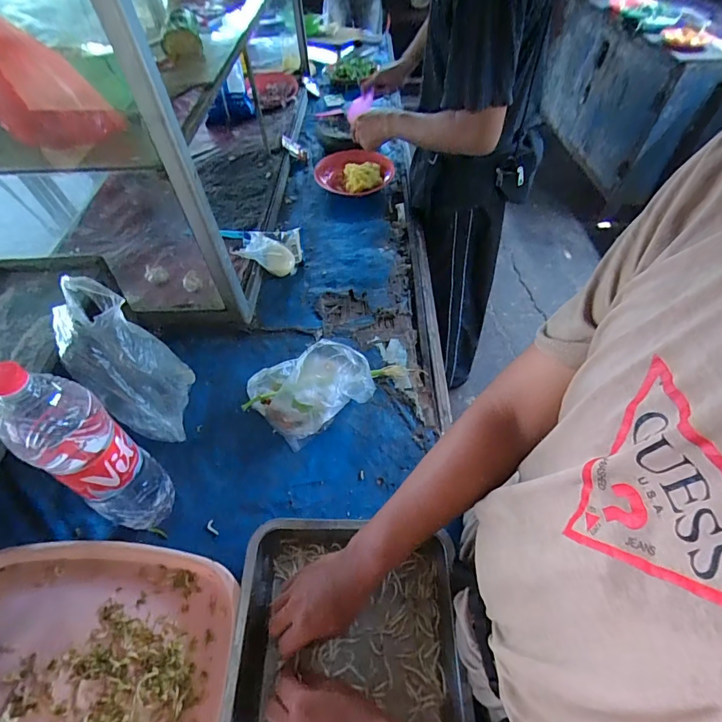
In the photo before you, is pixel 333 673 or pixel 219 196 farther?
pixel 219 196

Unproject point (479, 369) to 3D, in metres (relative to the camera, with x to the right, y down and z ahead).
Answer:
(0.482, 0.037, 1.735)

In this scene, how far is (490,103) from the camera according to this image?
0.801m

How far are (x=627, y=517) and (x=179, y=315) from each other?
0.763m

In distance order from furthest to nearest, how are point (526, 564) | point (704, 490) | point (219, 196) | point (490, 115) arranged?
point (219, 196) > point (490, 115) > point (526, 564) > point (704, 490)

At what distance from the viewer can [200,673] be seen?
1.543 feet

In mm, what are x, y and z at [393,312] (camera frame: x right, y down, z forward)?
(64, -95, 841)

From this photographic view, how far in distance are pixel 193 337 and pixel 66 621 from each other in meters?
0.453

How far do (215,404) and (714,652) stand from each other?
2.183 ft

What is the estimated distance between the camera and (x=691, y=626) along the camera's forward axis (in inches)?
7.60

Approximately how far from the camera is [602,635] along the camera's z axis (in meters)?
0.242

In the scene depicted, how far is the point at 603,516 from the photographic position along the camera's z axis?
25.1 centimetres

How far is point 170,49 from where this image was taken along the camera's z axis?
72.0 centimetres

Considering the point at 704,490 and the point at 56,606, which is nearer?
the point at 704,490

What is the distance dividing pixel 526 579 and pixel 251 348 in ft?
1.964

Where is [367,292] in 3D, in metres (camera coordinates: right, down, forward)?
(0.012, -0.141, 0.877)

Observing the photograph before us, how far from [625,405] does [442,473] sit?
8.97 inches

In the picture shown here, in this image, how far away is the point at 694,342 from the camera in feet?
0.695

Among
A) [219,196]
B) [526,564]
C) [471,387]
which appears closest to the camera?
[526,564]

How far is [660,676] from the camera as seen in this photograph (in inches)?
7.93

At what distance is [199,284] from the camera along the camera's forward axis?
0.829 meters

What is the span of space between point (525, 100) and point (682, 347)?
93.1 centimetres
